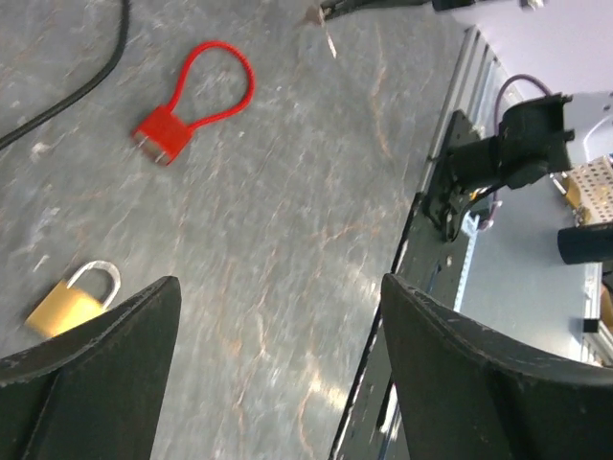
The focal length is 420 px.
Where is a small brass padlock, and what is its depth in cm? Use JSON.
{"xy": [70, 307], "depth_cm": 25.0}
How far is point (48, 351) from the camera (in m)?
0.082
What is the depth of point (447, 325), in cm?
9.5
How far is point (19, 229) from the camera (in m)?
0.252
